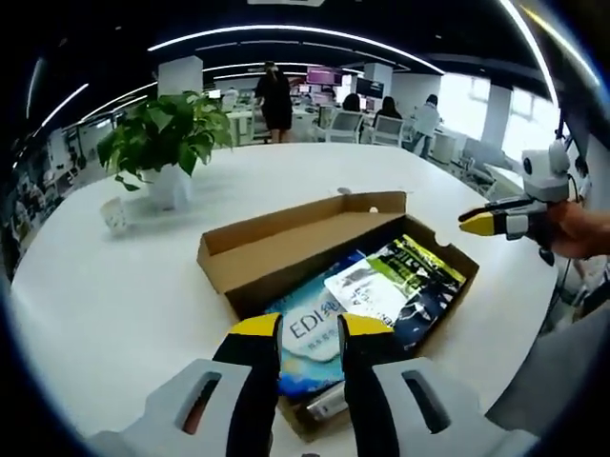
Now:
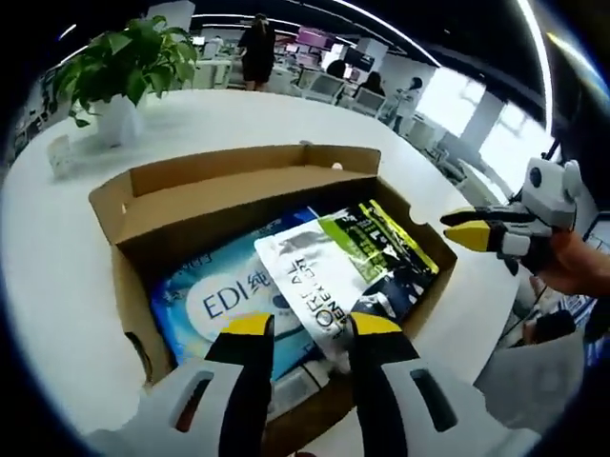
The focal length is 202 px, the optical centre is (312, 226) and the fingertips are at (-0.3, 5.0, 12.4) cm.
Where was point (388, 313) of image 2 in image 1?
[424, 317]
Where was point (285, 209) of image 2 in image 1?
[340, 255]
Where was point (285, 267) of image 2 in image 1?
[348, 295]
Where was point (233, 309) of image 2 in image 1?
[313, 330]
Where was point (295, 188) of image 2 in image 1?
[347, 237]
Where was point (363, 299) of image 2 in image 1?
[404, 310]
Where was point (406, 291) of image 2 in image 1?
[438, 300]
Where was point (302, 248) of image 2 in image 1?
[358, 281]
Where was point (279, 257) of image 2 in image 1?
[342, 289]
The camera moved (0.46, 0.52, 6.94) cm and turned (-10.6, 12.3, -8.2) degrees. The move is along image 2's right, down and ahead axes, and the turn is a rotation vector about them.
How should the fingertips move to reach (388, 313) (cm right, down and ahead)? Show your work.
In image 1: (424, 317)
Lens distortion: too large to triangulate
Depth ≈ 14.5 cm
Right of the camera ≈ 6.2 cm
Down from the camera ≈ 7.1 cm
From the fingertips = (right, down, depth) - fingertips = (6.2, 7.1, 14.5) - (-0.3, 5.0, 12.4) = (6.5, 2.1, 2.1) cm
Is that point where the fingertips would close? no
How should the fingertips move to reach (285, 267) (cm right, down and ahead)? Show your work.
In image 1: (348, 295)
Lens distortion: too large to triangulate
Depth ≈ 14.4 cm
Right of the camera = (x - centre x) * depth / focal length = (285 - 312) * 14.4 / 202 = -1.9 cm
Down from the camera = (y - centre y) * depth / focal length = (267 - 226) * 14.4 / 202 = 2.9 cm
From the fingertips = (right, down, depth) - fingertips = (-1.9, 2.9, 14.4) - (-0.3, 5.0, 12.4) = (-1.6, -2.1, 2.0) cm
Is that point where the fingertips would close? no
